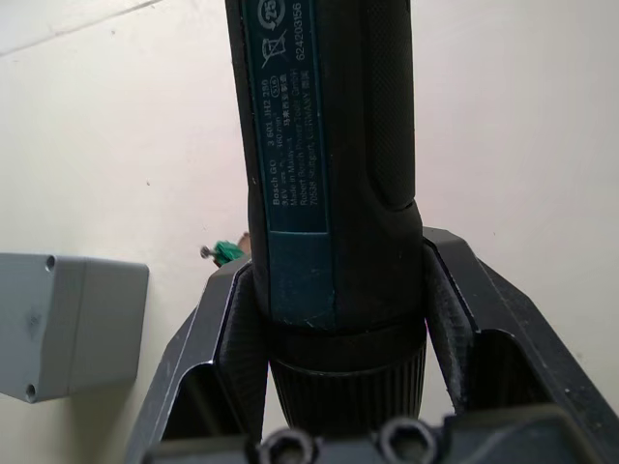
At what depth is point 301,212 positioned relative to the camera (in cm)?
6.5

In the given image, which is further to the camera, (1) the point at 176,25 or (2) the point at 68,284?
(1) the point at 176,25

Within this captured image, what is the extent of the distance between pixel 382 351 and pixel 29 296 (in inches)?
7.86

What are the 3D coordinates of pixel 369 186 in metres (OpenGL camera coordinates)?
(0.010, 0.008, -0.064)

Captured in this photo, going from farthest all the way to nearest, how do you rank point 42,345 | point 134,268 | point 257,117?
point 134,268 → point 42,345 → point 257,117

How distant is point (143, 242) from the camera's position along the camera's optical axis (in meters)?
0.240

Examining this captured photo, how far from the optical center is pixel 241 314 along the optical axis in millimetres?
72

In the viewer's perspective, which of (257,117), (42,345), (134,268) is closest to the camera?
(257,117)

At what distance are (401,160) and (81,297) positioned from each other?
197 millimetres

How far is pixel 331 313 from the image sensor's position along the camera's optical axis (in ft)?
0.224

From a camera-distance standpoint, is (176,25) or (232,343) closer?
(232,343)

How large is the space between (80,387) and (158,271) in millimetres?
74

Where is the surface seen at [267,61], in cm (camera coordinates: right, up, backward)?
(-0.7, 2.8, -6.1)

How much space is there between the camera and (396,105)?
2.50 inches

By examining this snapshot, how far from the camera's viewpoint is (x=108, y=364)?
21.3 centimetres

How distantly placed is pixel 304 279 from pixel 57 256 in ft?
0.569

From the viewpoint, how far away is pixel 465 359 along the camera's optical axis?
0.061 metres

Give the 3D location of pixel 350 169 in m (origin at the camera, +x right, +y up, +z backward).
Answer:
(0.007, 0.010, -0.062)

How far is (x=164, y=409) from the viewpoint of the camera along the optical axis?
0.056 metres

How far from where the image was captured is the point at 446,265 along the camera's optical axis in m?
0.070

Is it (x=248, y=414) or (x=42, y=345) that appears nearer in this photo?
(x=248, y=414)
